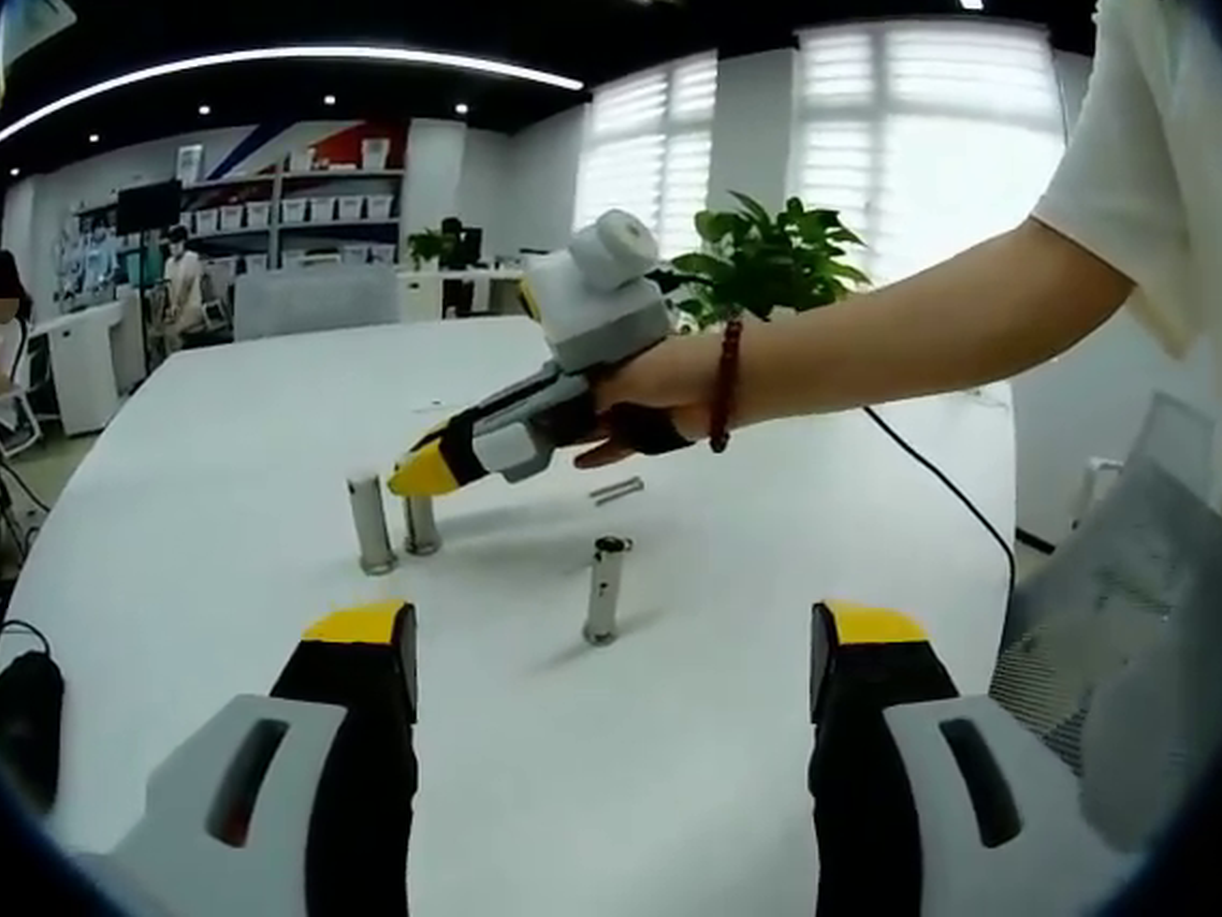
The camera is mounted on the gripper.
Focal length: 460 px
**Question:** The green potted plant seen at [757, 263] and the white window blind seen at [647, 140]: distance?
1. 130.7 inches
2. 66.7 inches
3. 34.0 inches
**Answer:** 1

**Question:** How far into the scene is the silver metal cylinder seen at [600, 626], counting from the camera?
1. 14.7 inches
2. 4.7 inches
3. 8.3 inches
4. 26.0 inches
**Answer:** 3

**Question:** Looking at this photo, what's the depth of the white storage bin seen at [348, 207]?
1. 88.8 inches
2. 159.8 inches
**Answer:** 2

